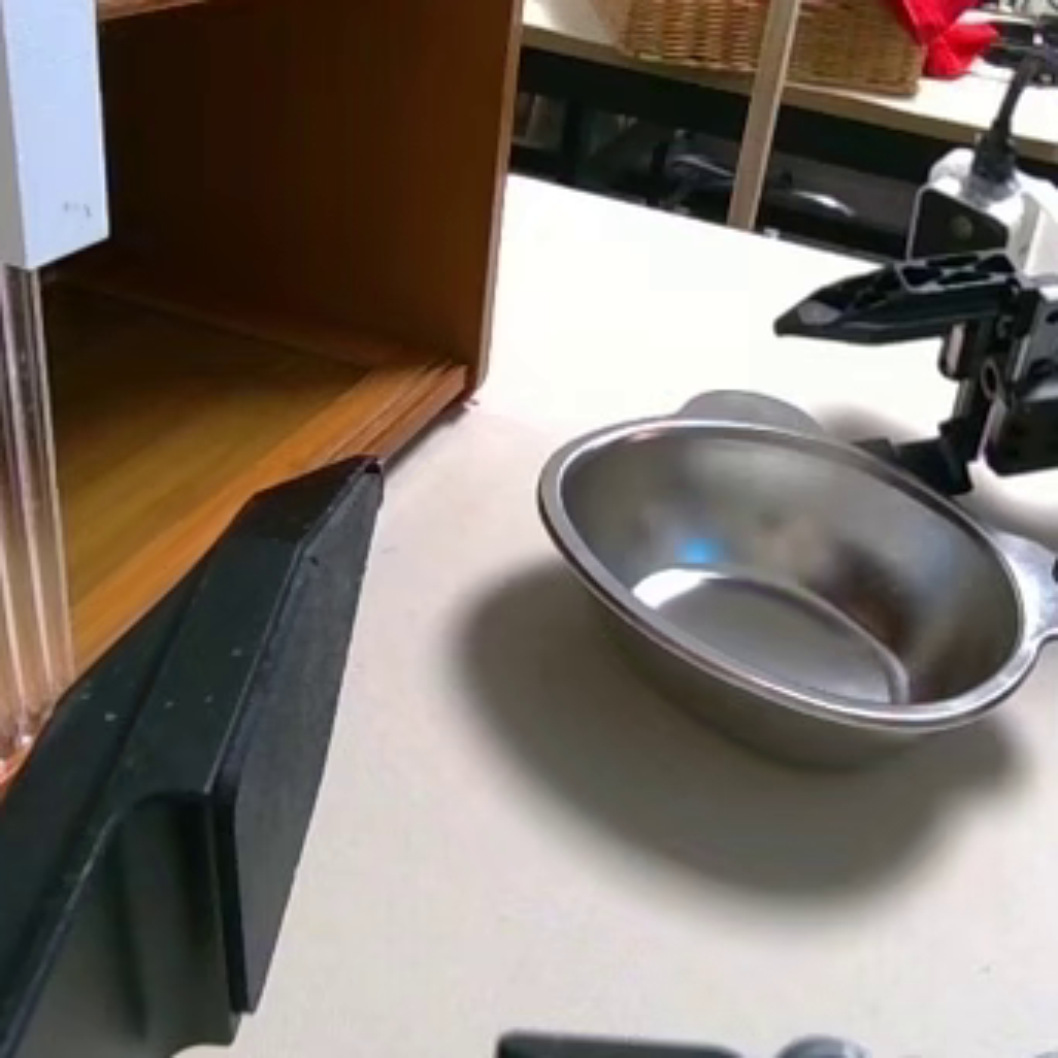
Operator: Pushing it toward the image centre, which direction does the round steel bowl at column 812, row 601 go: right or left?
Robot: Left
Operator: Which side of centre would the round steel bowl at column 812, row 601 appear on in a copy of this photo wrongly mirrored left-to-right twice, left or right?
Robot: Right
